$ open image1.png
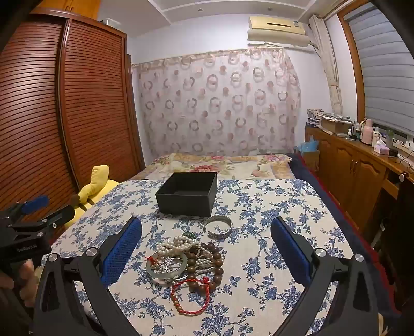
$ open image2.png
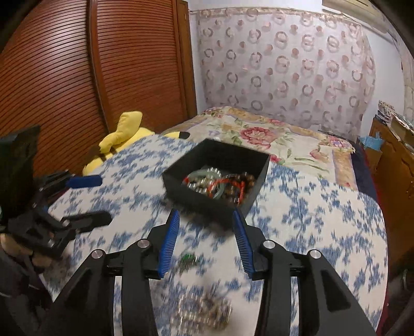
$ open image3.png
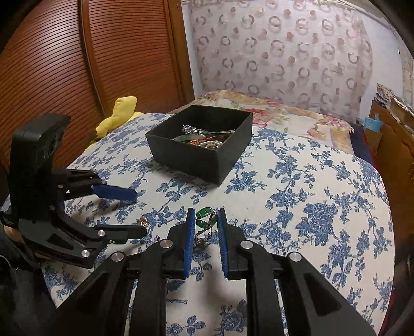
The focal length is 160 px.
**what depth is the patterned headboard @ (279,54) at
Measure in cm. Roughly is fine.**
130

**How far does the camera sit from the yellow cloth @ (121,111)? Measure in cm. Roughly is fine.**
59

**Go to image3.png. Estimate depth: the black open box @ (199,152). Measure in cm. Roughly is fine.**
19

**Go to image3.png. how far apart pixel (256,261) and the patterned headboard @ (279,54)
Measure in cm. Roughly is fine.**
205

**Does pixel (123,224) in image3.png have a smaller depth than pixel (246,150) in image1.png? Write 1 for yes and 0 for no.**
1

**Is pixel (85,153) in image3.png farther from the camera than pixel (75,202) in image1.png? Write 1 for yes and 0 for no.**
0

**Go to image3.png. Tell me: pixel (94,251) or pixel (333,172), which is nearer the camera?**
pixel (94,251)

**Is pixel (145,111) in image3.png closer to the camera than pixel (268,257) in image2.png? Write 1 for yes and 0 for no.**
0

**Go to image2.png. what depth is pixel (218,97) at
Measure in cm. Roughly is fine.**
206

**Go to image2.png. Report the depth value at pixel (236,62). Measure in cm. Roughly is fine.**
162

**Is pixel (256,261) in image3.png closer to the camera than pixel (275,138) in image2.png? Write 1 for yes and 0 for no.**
1

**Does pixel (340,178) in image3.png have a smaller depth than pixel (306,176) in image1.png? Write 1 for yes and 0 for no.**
1

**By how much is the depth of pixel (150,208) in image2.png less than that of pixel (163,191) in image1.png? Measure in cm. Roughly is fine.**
14

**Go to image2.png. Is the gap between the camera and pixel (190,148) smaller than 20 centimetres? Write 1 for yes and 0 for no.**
0

